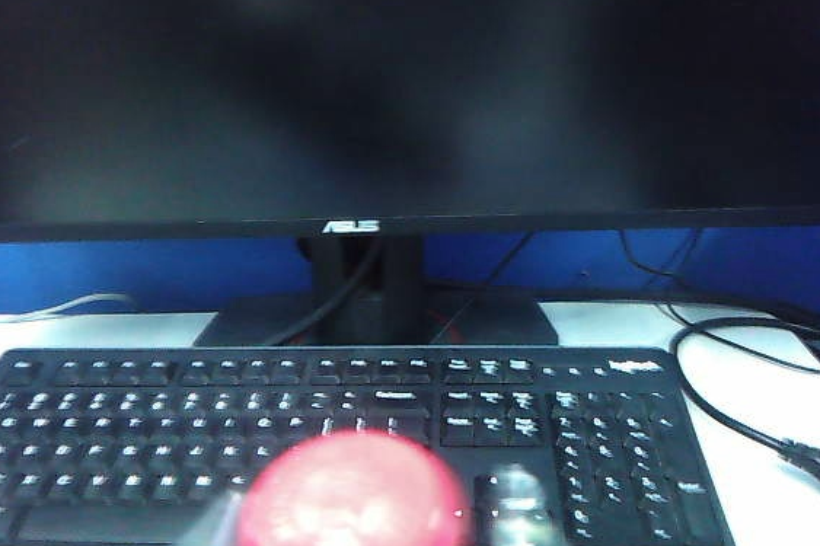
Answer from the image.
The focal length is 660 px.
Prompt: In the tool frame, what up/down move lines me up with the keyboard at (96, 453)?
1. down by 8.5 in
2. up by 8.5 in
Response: 1.

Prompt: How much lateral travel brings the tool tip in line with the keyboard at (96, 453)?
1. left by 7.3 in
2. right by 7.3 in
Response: 1.

